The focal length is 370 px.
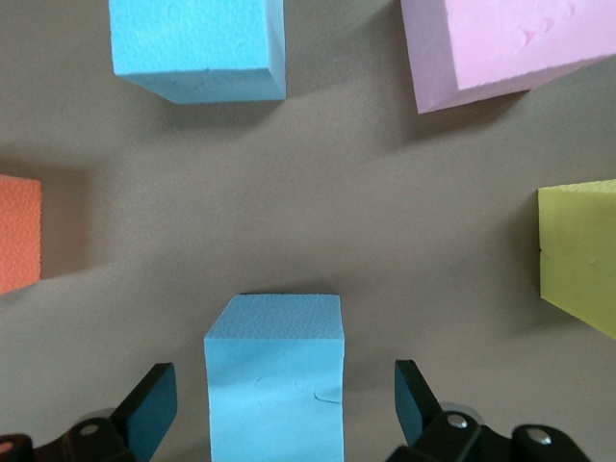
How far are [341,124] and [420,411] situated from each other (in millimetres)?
141

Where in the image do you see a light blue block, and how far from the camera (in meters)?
[275,379], 0.153 meters

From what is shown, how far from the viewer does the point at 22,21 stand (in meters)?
0.197

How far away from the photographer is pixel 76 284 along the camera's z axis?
0.709ft

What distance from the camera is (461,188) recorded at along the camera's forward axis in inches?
7.89

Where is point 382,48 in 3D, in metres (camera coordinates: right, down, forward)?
(0.037, -0.095, 0.191)

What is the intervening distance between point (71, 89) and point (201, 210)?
0.096 m

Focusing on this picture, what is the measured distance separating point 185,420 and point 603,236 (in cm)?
24.0

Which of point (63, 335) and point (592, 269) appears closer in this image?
point (592, 269)

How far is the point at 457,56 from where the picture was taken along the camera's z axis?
5.32 inches

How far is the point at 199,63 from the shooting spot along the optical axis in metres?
0.136

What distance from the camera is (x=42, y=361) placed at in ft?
0.736

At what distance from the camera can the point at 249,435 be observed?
0.157 metres

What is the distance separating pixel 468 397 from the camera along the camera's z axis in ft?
0.718

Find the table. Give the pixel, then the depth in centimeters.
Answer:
[366, 221], 20.5 centimeters

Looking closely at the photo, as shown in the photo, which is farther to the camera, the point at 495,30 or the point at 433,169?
the point at 433,169

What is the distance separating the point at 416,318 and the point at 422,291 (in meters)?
0.016

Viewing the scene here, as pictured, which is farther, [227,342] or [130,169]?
[130,169]

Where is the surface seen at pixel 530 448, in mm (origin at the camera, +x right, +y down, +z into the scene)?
(55, 53, 91)
